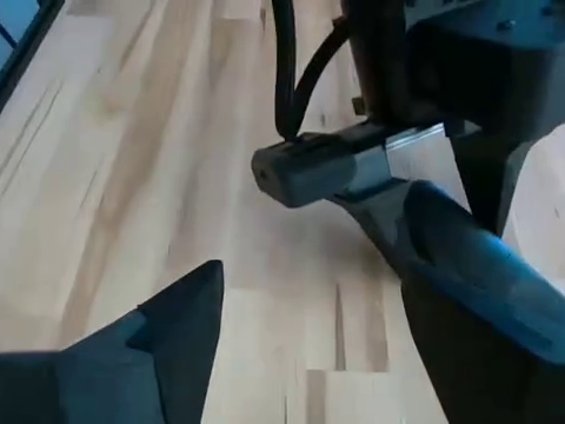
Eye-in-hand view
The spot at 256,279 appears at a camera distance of 21.8 cm.
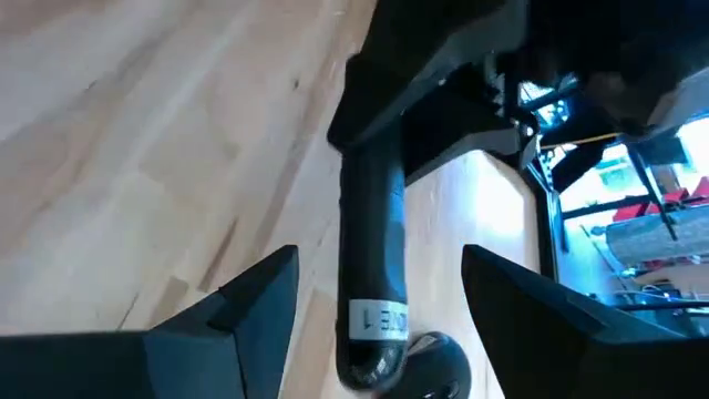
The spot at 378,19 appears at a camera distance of 12.8 cm.
